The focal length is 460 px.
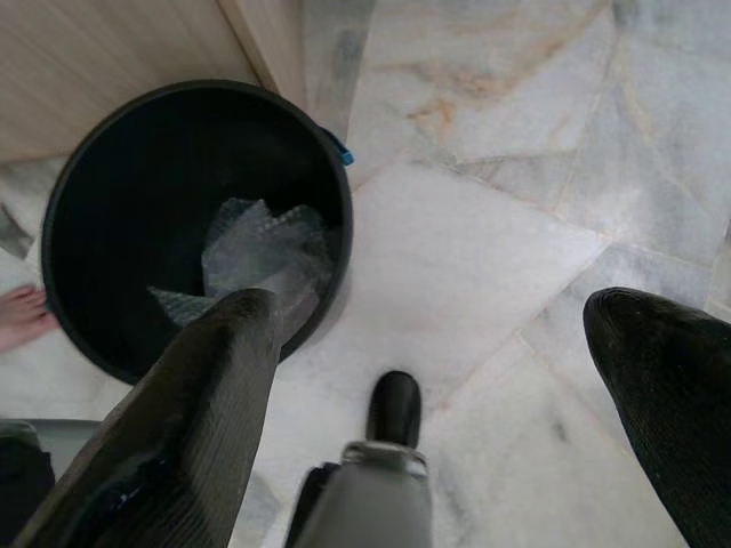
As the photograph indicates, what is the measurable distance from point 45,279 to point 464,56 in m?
0.639

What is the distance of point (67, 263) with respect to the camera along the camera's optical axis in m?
0.450

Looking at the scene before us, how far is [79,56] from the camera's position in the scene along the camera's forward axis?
46.1 cm

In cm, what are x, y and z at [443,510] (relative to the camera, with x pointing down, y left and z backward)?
(32.9, -11.2, -62.4)

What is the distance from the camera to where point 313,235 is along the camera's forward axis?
23.87 inches

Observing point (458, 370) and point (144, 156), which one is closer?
point (144, 156)

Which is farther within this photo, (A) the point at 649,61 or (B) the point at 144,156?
(A) the point at 649,61

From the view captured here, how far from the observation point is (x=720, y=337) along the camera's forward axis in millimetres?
67

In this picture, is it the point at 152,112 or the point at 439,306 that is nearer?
the point at 152,112

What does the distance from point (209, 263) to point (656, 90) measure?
71.2cm

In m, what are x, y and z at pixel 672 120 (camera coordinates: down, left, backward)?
(-0.221, -0.462, -0.679)

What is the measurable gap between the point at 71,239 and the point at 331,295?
270 millimetres

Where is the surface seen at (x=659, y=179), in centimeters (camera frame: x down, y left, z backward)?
(-13.0, -43.7, -66.9)

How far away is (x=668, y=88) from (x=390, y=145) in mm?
426

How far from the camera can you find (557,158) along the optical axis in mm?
685

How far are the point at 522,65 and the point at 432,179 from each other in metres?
0.230

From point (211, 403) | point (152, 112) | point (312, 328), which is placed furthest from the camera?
point (152, 112)

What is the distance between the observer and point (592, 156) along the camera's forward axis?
2.234 ft

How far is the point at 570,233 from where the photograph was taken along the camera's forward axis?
66.8cm

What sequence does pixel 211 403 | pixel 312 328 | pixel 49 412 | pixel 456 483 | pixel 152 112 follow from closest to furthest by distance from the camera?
pixel 211 403, pixel 312 328, pixel 152 112, pixel 456 483, pixel 49 412

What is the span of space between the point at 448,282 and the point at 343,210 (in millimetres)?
309

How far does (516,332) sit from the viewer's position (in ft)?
2.136

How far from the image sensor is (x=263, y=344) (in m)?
0.089
